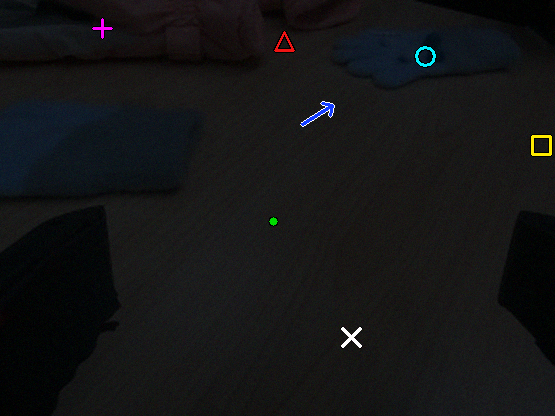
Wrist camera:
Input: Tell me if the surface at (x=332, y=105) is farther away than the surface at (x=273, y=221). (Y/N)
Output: Y.
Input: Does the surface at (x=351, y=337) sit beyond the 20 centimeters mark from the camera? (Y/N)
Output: N.
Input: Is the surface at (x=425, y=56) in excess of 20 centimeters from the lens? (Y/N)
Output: Y.
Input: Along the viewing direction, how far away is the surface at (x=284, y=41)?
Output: Roughly 32.3 centimeters.
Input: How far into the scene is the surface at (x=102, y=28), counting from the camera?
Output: Roughly 25.1 centimeters.
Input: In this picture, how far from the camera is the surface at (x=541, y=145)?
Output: Roughly 24.0 centimeters.
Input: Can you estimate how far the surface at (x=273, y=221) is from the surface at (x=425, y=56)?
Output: Roughly 19.6 centimeters.
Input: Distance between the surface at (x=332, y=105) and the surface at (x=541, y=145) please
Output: Roughly 12.2 centimeters.
